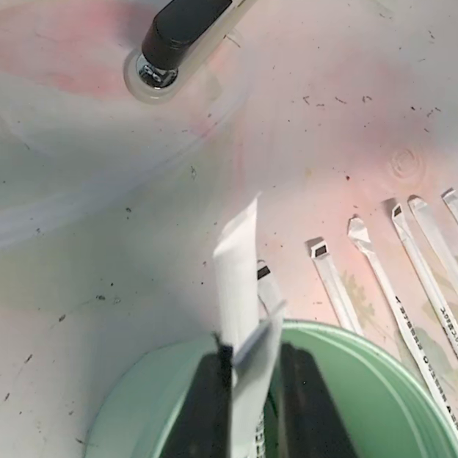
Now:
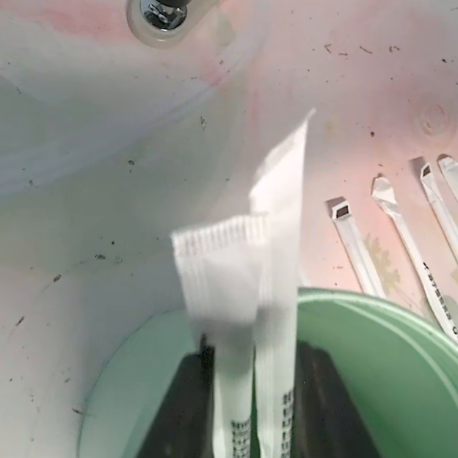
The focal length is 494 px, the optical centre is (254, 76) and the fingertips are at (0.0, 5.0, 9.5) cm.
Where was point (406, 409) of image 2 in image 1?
[366, 423]
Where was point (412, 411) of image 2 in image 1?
[371, 424]
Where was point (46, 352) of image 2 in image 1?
[52, 387]
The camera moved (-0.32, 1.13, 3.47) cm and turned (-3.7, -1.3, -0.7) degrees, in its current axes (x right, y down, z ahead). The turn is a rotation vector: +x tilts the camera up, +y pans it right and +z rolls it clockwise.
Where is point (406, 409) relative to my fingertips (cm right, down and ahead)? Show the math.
Same point in image 1: (366, 423)
Lens distortion: small
Without the rotation = (366, 423) rotated by (3.7, 1.3, 0.7) degrees = (369, 380)
Parallax in x = 369 - 406 = -37 px
Pixels from centre = 369 - 254 = 115 px
Depth = (focal length * move right - pixels from centre * move ahead) / parallax = (494 * (-0.32) - 115 * 3.47) / (-37) = (-158.08 - 399.05) / (-37) = -557.13 / (-37) = 15.1 cm
Right of the camera ~ 4.7 cm
Down from the camera ~ 9.5 cm
Offset = (right, down, depth) - fingertips = (4.7, 9.5, 15.1) - (0.0, 5.0, 9.5) = (4.7, 4.5, 5.6) cm
Is that point where the fingertips would close? no
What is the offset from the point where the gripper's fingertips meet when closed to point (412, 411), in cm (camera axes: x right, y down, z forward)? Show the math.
Same point in image 1: (371, 424)
Lens distortion: small
Without the rotation = (371, 424) rotated by (3.7, 1.3, 0.7) degrees = (374, 381)
Parallax in x = 374 - 412 = -38 px
Pixels from centre = 374 - 254 = 120 px
Depth = (focal length * move right - pixels from centre * move ahead) / parallax = (494 * (-0.32) - 120 * 3.47) / (-38) = (-158.08 - 416.4) / (-38) = -574.48 / (-38) = 15.1 cm
Right of the camera ~ 4.9 cm
Down from the camera ~ 9.5 cm
Offset = (right, down, depth) - fingertips = (4.9, 9.5, 15.1) - (0.0, 5.0, 9.5) = (4.9, 4.5, 5.6) cm
Is that point where the fingertips would close? no
